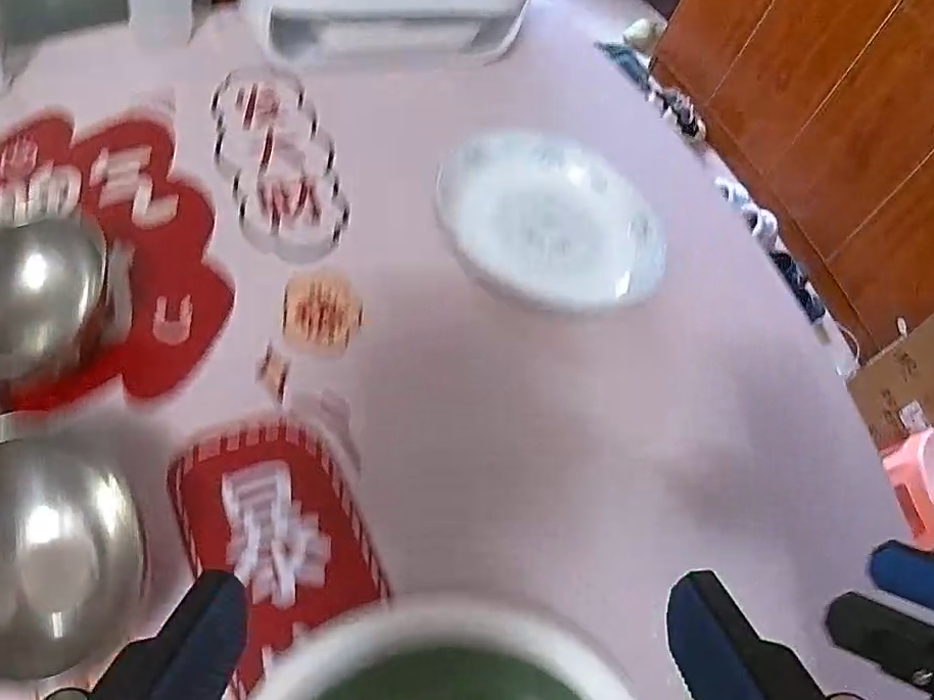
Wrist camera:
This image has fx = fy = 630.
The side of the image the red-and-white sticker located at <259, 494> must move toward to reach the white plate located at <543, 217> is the right.
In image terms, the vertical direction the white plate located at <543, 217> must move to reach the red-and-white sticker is down.
